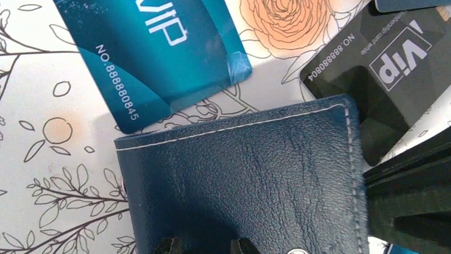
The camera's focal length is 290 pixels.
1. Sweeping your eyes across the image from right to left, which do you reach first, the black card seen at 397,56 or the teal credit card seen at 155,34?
the black card
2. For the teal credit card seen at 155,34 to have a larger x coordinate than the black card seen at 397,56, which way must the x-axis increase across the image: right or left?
left
